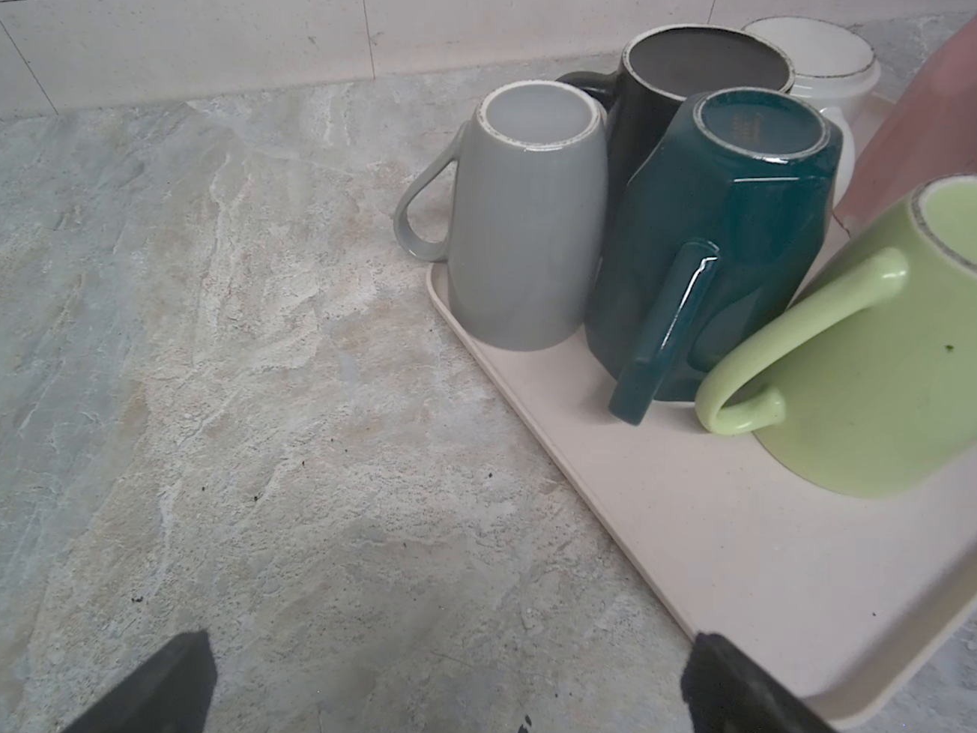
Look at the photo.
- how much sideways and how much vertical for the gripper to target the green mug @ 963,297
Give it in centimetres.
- right 16.1cm / up 3.7cm
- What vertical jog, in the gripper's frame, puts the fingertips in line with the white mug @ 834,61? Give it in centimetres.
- up 10.6cm
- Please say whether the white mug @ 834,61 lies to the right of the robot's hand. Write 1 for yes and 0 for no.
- 1
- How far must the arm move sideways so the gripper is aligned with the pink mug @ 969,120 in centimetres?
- right 24.7cm
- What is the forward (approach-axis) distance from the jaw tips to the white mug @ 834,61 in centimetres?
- 24.7cm
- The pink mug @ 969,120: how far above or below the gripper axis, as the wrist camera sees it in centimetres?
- up 8.0cm
